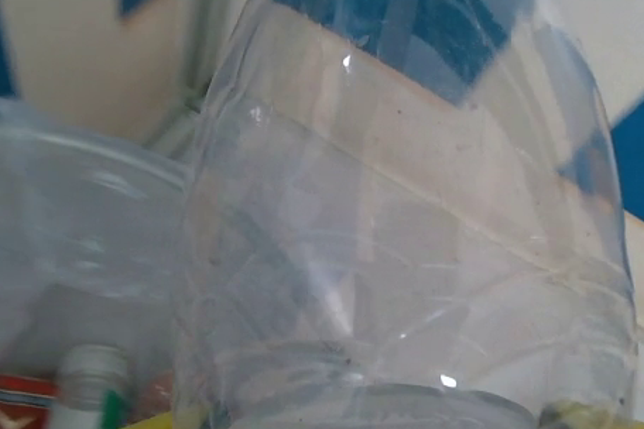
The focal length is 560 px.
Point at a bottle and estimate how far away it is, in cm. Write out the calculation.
Position in the image: (88, 407)
Endpoints: (58, 394), (124, 410)
Span in the image = √((124 − 58)² + (410 − 394)²) = 68 px
Physical span ≈ 4.0 cm
Distance from the camera = focal length × physical span / span in the image = 560 × 4.0 / 68 = 32.9 cm
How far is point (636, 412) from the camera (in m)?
0.613
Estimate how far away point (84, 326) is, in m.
0.295
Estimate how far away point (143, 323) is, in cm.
29.0
